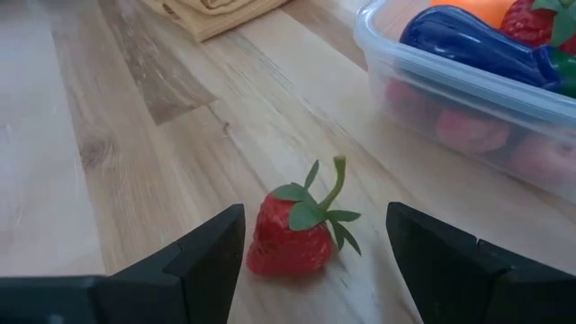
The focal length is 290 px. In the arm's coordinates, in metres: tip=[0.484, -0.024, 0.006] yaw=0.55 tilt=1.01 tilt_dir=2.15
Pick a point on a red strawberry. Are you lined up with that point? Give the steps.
Red strawberry: pixel (294, 236)
Going straight down, the gripper lands at: (316, 213)
Gap right in the image ≈ -0.008 m
Gap up in the image ≈ -0.010 m
Image right, in the arm's axes = (cos(yaw), sin(yaw)) = (cos(0.55), sin(0.55)) = (0.853, 0.523)
Image up, in the arm's axes = (-sin(yaw), cos(yaw)) = (-0.523, 0.853)
Move = gap right * image right + gap up * image up = -0.008 * (0.853, 0.523) + (-0.010) * (-0.523, 0.853) = (-0.002, -0.013) m
Target = tip + move = (0.484, -0.024) + (-0.002, -0.013) = (0.482, -0.037) m
Length of the move = sqrt((-0.002)^2 + (-0.013)^2) = 0.013 m
Lined up (within 0.02 m)? 0.013 < 0.02, so yes
